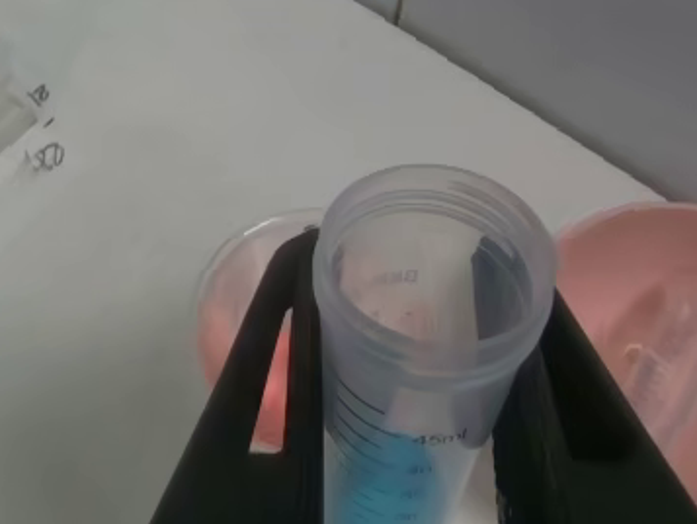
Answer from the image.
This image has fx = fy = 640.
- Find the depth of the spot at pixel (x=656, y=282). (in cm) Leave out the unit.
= 29
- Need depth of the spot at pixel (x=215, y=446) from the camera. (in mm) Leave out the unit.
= 78
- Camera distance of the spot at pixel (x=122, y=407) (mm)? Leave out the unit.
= 272
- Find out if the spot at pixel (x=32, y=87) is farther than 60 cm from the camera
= nope
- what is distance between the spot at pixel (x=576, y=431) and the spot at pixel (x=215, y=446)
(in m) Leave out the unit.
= 0.05
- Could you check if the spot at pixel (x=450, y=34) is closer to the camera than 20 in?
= yep
